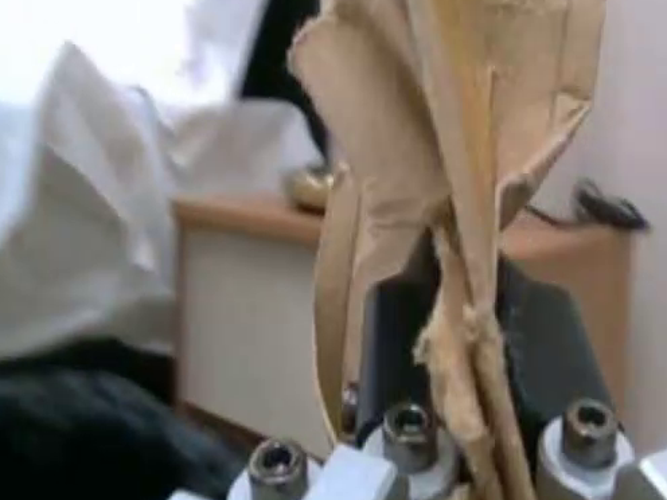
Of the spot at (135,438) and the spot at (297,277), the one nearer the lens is the spot at (135,438).
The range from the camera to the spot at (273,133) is 96 centimeters.
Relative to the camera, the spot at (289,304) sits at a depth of 59 centimeters.
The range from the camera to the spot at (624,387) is 72 centimeters.
